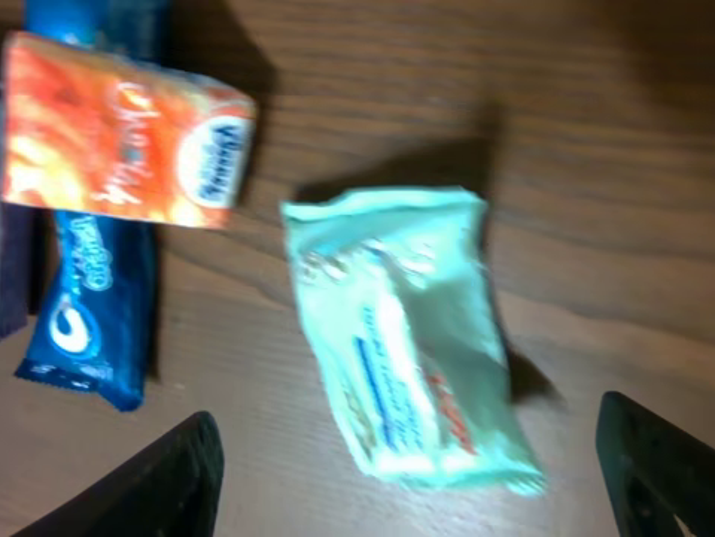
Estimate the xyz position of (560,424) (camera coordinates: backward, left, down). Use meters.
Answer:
(-0.186, -0.081, 0.062)

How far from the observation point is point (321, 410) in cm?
22.5

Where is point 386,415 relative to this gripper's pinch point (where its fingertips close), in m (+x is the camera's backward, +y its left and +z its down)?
(-0.075, -0.003, 0.017)

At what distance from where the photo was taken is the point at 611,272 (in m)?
0.166

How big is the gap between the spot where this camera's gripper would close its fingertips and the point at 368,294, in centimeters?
7.2

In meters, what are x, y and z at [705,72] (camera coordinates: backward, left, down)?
(-0.142, -0.109, -0.062)

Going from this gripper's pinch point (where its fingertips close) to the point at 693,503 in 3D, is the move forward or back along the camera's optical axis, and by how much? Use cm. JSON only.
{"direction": "back", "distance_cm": 3.4}

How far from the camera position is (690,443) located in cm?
6.7

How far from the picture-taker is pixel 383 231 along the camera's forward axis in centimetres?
16.1

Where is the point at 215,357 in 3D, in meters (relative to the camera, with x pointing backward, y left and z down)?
(-0.238, 0.068, 0.043)

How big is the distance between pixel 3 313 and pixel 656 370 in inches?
11.25

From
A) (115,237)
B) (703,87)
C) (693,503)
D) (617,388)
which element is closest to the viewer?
(693,503)

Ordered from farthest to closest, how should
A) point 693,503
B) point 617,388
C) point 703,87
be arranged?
point 617,388, point 703,87, point 693,503

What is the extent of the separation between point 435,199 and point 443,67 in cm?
4.7

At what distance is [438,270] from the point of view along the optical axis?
0.166 meters

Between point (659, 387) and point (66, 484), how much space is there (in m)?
0.326

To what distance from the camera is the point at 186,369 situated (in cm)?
24.6

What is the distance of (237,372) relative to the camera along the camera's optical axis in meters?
0.236

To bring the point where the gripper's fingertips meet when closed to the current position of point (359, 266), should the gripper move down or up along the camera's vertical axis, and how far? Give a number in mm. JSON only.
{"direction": "up", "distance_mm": 35}

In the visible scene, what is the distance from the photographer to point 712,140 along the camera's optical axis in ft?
0.479

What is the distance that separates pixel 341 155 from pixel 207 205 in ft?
0.180

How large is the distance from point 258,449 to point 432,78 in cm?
18.9

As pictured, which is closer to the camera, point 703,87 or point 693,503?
point 693,503

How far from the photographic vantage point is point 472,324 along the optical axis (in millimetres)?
176

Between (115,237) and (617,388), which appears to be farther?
(115,237)

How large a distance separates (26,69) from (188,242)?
0.305 feet
